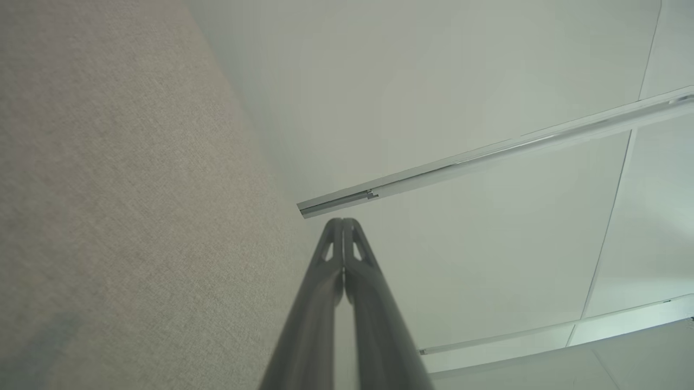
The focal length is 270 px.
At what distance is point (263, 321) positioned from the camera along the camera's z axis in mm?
267

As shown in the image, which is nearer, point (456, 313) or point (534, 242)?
point (534, 242)

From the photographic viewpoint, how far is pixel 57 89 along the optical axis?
0.14m

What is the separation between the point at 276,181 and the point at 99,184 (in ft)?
0.87

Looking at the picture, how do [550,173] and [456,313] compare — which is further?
[456,313]

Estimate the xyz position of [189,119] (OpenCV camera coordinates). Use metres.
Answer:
(-0.153, -0.084, 0.253)

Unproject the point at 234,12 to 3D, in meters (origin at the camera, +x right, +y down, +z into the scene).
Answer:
(-0.242, -0.414, 0.550)

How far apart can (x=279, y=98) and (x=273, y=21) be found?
0.16 m

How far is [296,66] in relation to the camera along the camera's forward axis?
0.61 metres

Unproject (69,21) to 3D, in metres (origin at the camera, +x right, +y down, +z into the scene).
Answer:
(-0.186, -0.124, 0.162)

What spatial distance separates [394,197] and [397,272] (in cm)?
32.7

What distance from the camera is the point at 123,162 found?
0.17 meters

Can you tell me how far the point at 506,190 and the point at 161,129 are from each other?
878 mm

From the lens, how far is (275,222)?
1.181 feet

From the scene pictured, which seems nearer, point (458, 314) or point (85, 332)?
point (85, 332)

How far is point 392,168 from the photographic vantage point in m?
0.77

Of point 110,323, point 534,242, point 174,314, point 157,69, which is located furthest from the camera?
point 534,242

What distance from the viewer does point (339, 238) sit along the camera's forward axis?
0.303 feet

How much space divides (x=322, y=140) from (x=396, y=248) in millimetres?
462

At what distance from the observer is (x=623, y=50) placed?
0.59m

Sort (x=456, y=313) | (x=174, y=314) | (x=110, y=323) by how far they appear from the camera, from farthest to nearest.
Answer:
(x=456, y=313)
(x=174, y=314)
(x=110, y=323)

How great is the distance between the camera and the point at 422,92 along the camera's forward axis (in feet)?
2.15

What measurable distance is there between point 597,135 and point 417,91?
20.81 inches
